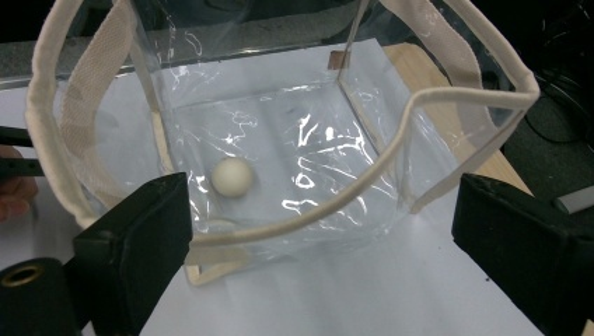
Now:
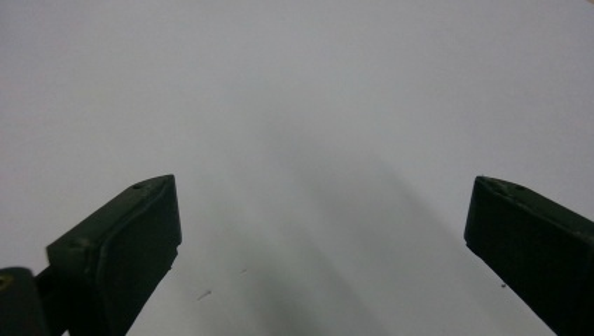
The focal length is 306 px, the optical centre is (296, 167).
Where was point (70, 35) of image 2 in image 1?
out of view
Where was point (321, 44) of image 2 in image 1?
out of view
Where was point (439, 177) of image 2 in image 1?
out of view
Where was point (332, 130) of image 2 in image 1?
out of view
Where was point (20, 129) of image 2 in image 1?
out of view
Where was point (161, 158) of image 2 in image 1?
out of view
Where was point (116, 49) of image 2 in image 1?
out of view
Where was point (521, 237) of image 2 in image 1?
on the gripper
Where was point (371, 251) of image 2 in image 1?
out of view
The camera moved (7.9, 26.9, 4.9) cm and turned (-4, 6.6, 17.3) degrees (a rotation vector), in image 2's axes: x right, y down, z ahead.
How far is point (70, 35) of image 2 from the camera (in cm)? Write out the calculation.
Same point in image 1: out of view, so can't triangulate
Estimated depth ≈ 18.9 cm
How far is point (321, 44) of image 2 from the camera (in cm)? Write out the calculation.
Same point in image 1: out of view, so can't triangulate
Estimated depth ≈ 20.8 cm
